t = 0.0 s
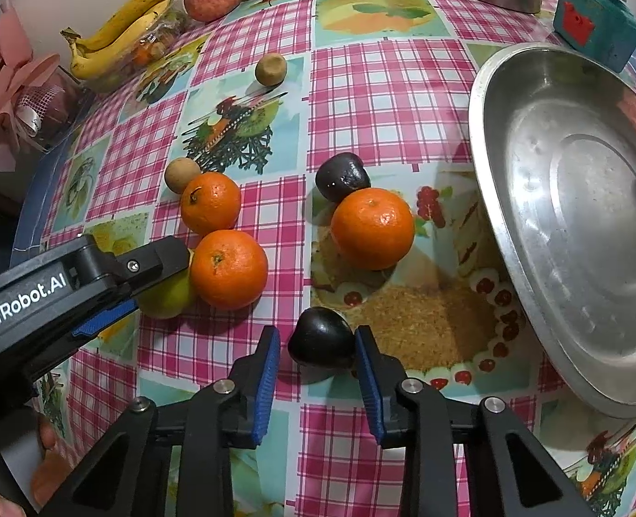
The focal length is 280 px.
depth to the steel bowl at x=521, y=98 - 12.0 cm
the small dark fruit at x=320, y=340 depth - 11.1 cm
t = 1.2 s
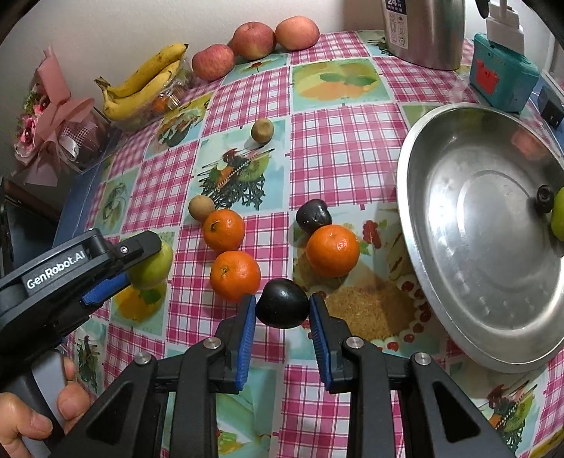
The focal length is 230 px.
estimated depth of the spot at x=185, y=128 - 30.0 cm
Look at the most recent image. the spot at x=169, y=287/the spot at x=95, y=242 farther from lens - the spot at x=169, y=287
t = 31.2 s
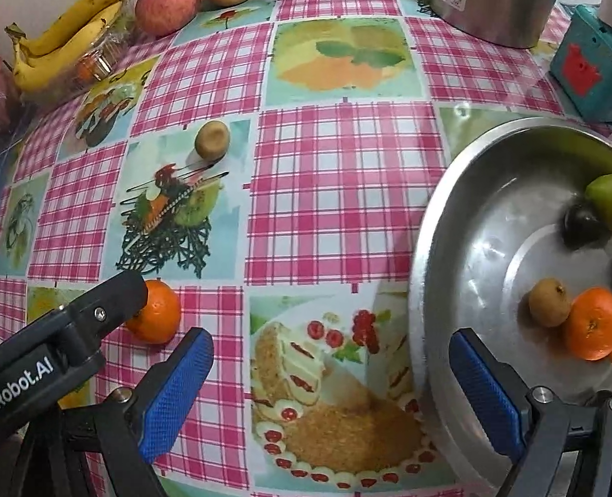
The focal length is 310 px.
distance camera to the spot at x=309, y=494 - 13.5 cm
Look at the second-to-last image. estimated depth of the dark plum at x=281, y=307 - 10.9 cm
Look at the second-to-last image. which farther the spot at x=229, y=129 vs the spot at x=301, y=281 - the spot at x=229, y=129
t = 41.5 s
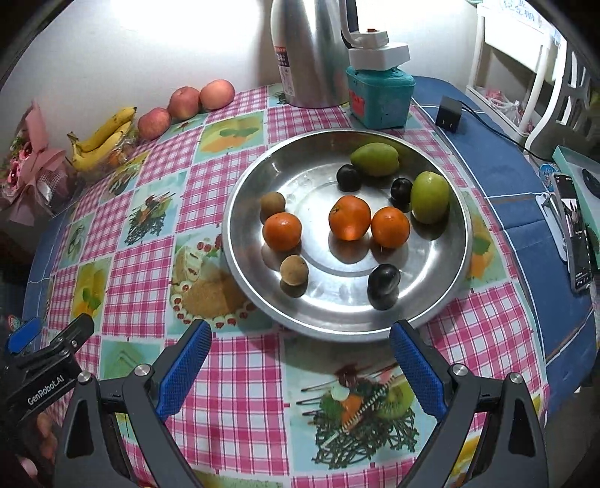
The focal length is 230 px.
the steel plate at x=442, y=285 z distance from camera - 16.4 cm
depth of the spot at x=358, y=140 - 25.0 cm
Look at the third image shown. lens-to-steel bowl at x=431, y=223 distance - 13.4 cm
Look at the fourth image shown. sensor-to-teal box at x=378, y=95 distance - 23.3 cm
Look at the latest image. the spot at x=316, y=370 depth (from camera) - 17.0 cm
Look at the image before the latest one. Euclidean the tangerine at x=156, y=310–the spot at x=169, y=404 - 8.7 cm
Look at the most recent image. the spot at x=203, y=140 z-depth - 34.1 cm
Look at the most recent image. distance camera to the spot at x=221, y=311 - 20.9 cm
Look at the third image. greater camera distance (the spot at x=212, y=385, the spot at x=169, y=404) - the spot at x=212, y=385
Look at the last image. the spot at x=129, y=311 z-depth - 22.4 cm
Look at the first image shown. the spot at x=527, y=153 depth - 12.2 cm
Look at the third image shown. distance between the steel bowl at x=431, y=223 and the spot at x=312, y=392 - 10.8 cm
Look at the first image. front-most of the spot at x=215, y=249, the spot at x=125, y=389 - the spot at x=215, y=249
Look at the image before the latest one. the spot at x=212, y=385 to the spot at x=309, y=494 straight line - 8.7 cm
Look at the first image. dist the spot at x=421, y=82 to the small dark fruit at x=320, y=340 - 17.0 cm
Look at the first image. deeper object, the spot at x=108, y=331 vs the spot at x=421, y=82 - the spot at x=108, y=331
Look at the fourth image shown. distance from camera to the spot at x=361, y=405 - 14.7 cm
